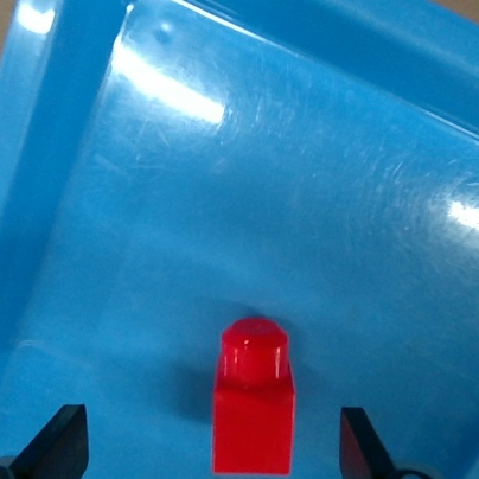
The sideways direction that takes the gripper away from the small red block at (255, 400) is left.
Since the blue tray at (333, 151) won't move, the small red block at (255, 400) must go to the right in the image to meet it.
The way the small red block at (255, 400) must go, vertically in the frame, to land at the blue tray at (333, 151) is up.
